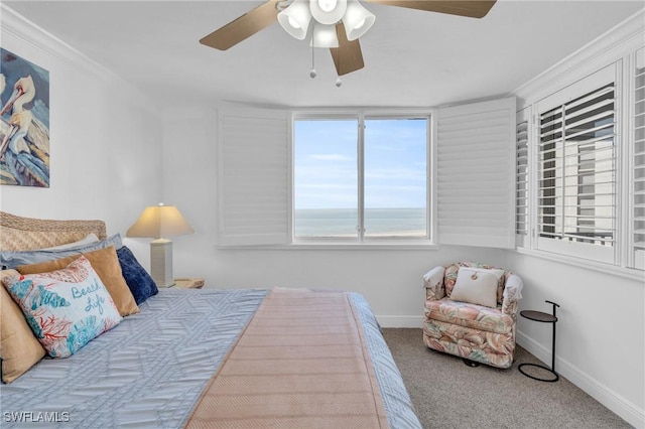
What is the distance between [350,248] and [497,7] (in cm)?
253

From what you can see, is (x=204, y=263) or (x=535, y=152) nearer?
(x=535, y=152)

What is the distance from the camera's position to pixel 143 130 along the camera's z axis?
11.1 feet

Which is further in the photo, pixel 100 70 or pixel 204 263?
pixel 204 263

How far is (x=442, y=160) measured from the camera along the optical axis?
3.64 metres

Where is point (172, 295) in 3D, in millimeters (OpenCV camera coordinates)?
(-1038, 563, 2314)

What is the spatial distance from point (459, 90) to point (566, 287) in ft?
6.42

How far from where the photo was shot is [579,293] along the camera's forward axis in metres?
2.55

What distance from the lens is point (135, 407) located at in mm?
1047

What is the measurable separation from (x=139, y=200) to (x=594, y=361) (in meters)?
4.06

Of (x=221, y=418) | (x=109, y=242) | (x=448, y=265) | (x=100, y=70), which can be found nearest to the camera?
(x=221, y=418)

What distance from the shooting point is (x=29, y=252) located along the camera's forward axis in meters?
1.80

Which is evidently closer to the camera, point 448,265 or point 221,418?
point 221,418

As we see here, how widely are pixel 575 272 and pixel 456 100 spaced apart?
1.95 meters

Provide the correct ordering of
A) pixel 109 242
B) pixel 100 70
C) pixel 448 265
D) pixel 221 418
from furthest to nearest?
pixel 448 265 → pixel 100 70 → pixel 109 242 → pixel 221 418

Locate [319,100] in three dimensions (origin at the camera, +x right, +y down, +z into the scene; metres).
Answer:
(-0.03, -1.20, 3.49)

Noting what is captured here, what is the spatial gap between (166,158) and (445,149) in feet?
10.1

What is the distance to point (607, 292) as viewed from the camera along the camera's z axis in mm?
2312

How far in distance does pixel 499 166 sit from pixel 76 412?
361 cm

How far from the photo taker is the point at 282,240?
3.72 meters

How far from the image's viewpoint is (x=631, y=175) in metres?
2.13

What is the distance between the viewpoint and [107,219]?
286 cm

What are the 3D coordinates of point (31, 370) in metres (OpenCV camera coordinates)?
(-1.13, 0.61, 1.30)
